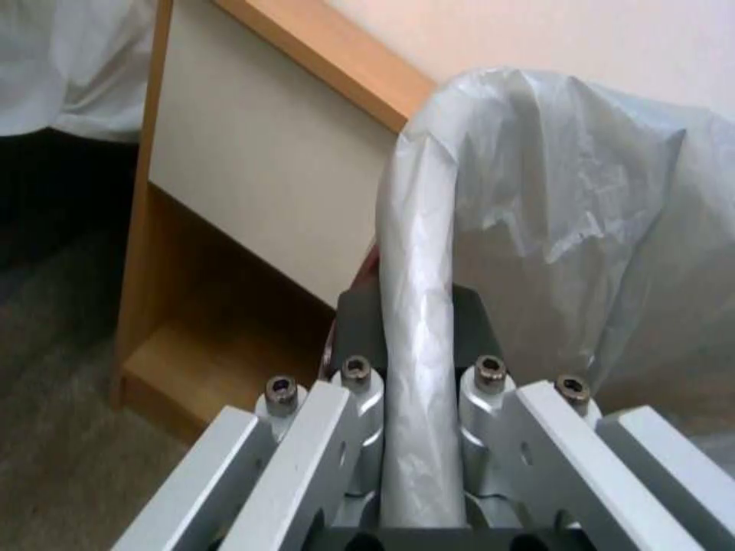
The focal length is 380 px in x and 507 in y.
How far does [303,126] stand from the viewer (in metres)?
0.318

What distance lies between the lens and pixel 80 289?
583mm

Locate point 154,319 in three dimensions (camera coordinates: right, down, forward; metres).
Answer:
(-0.292, 0.047, 0.510)

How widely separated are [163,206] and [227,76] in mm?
163

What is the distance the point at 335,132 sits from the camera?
31.3 centimetres

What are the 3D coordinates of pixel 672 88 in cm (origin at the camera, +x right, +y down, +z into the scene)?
(44.7, -20.4, 54.1)

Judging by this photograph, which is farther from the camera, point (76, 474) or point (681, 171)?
point (76, 474)

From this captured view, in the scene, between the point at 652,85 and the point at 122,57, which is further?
the point at 652,85

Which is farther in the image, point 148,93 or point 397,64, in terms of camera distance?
point 397,64

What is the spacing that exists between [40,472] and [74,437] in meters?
0.042

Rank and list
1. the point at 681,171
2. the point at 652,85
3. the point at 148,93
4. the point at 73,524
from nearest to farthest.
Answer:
the point at 681,171
the point at 148,93
the point at 73,524
the point at 652,85

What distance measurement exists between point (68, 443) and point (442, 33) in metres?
0.662

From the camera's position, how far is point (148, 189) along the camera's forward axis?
38.0 centimetres

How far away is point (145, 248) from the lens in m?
0.421

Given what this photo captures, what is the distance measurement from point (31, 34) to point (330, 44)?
0.692 ft

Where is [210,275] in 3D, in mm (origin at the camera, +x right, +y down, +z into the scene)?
(-270, 2, 644)

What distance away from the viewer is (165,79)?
33.0 centimetres

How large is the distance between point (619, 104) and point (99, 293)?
0.703 m

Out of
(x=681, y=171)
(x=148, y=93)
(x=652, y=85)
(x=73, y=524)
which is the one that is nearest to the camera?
(x=681, y=171)

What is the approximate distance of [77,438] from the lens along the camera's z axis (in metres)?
0.462

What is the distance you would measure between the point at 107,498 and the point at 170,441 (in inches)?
3.31

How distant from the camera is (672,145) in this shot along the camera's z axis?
110 mm

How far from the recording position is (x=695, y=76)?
1.739 feet
